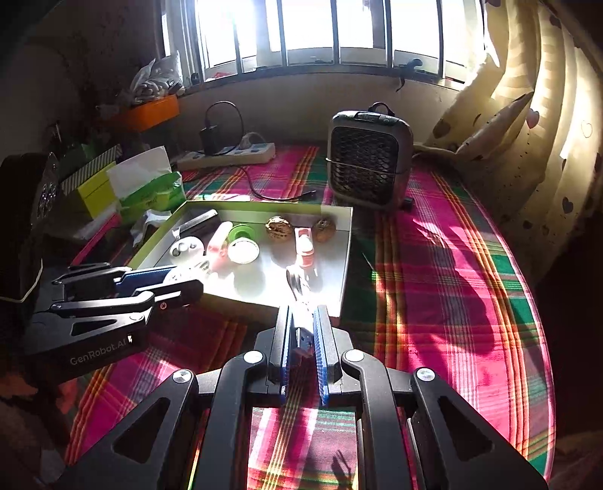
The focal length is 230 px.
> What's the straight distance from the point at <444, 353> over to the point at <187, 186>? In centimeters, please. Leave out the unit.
51.6
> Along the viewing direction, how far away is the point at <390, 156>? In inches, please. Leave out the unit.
9.8
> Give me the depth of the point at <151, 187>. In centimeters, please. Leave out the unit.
35.6
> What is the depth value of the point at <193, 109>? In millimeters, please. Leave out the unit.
584
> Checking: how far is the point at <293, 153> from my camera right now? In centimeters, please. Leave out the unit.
51.6
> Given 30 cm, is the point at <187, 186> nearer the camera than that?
No.
